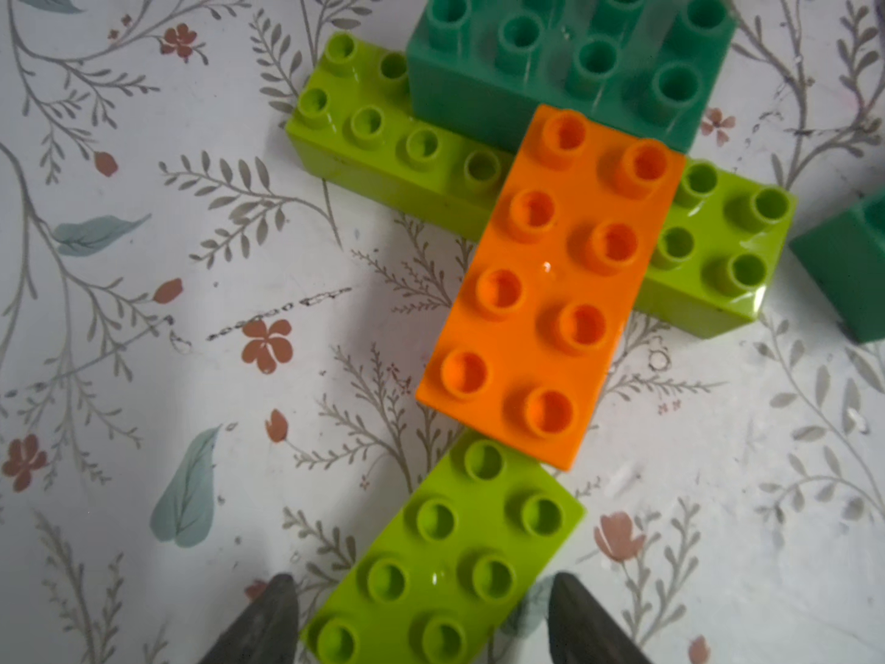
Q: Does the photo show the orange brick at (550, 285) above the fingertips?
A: Yes.
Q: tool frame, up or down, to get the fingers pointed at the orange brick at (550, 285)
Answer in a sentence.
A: In gripper coordinates, the vertical direction toward the orange brick at (550, 285) is up.
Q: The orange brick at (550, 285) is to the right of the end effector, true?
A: Yes.
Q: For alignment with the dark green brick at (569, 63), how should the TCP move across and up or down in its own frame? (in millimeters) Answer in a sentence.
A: In the gripper's frame, pointing the fingers straight at the dark green brick at (569, 63) calls for a shift of 31 millimeters right and 102 millimeters up.
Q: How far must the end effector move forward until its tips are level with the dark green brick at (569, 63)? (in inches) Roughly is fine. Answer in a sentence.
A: Ignoring sideways offset, the dark green brick at (569, 63) is ahead of the fingertips along the tool axis by 2 inches.
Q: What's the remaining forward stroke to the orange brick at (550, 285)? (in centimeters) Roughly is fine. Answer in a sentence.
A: In the gripper's forward direction, the gap from the tips to the orange brick at (550, 285) measures 2 centimeters.
